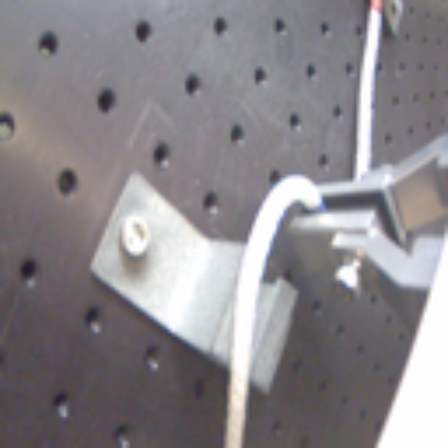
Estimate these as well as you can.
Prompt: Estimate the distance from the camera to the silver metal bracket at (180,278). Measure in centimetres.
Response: 12.9 centimetres

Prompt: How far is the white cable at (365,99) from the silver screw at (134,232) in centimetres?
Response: 14.4 centimetres

